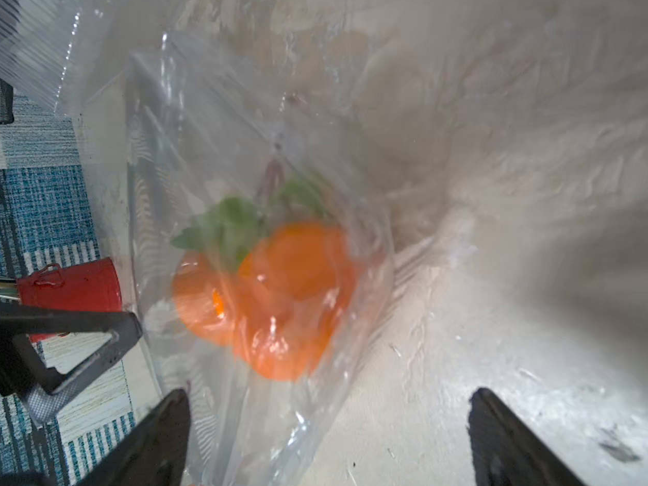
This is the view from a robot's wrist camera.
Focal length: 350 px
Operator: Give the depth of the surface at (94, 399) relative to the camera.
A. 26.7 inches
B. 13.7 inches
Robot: A. 26.7 inches
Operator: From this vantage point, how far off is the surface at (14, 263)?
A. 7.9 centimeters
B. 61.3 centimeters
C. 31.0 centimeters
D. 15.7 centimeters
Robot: B. 61.3 centimeters
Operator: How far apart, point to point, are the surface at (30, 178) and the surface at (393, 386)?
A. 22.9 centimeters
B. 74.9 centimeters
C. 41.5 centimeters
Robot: B. 74.9 centimeters
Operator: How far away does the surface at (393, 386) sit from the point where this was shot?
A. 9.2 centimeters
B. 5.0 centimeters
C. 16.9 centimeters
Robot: C. 16.9 centimeters
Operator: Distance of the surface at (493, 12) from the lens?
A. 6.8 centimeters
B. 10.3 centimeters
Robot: B. 10.3 centimeters
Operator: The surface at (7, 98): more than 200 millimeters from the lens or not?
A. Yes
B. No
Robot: A. Yes
